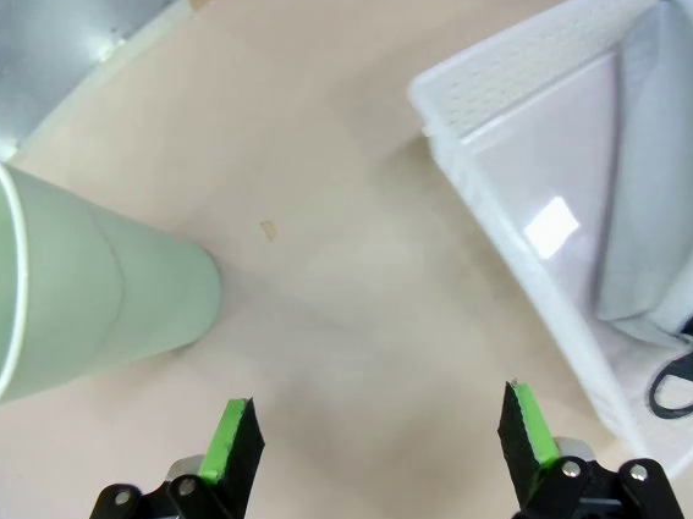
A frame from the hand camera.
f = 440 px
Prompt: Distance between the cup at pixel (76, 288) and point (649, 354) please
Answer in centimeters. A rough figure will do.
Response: Roughly 29 cm.

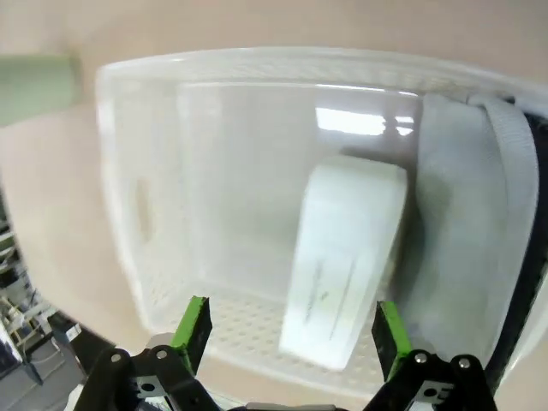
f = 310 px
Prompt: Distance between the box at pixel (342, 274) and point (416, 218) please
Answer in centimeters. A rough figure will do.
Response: Roughly 6 cm.

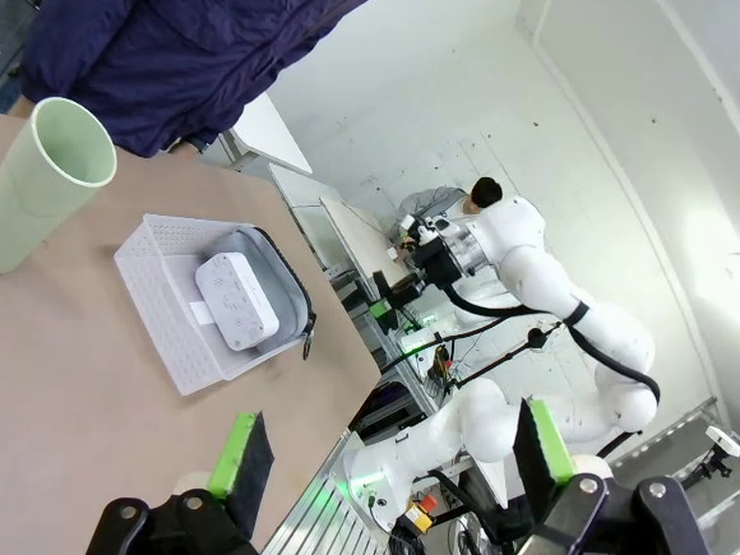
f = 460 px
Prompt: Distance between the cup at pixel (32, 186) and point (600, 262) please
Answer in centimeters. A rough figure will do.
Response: Roughly 315 cm.

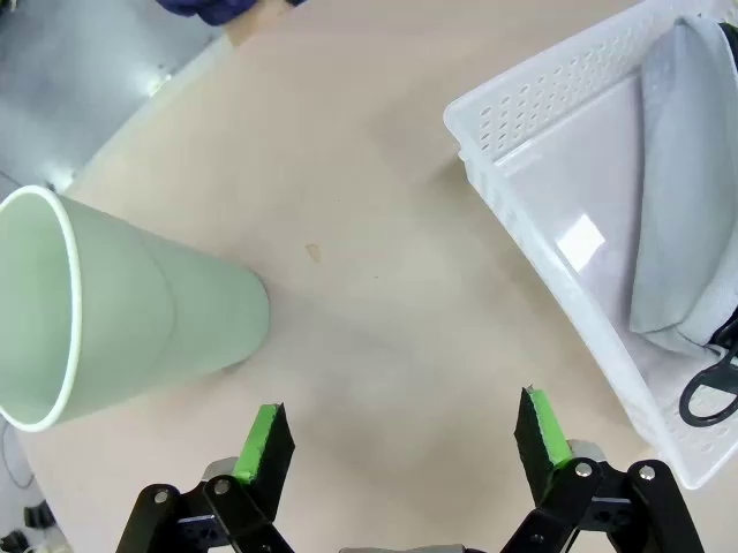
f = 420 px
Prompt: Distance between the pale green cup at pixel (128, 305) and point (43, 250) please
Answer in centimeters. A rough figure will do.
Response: Roughly 7 cm.

